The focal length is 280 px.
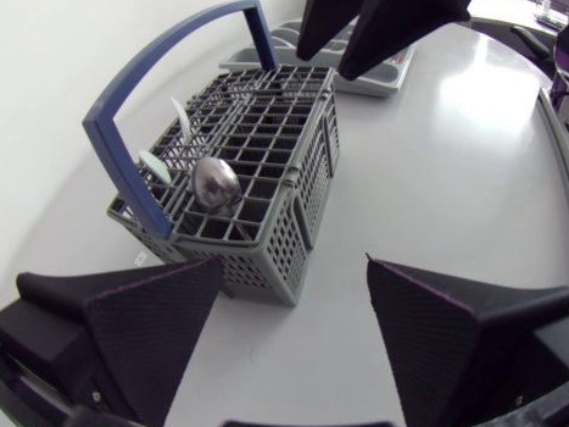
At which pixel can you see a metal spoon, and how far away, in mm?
(218, 183), 152 mm

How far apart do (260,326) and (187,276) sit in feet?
0.58

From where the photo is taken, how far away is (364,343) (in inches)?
8.26

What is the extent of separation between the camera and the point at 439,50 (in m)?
0.49

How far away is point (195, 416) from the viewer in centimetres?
19.4

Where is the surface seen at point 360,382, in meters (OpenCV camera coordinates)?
(0.058, 0.140, 0.191)

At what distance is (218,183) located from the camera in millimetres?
152

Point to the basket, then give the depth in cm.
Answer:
(245, 165), 18.9 cm

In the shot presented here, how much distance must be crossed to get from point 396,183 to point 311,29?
0.20 meters

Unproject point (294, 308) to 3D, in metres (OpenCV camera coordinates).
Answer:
(0.008, 0.087, 0.243)

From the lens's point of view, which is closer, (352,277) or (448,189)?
(352,277)

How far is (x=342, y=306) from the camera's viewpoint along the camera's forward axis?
234mm

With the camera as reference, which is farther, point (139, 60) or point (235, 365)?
point (235, 365)

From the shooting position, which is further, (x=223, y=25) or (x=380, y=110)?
(x=223, y=25)

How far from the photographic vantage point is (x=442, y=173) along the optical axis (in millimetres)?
293

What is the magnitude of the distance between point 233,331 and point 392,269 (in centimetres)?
20.2

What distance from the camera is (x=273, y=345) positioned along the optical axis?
226 millimetres

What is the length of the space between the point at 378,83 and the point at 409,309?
1.289 ft

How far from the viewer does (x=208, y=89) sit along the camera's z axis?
11.18 inches
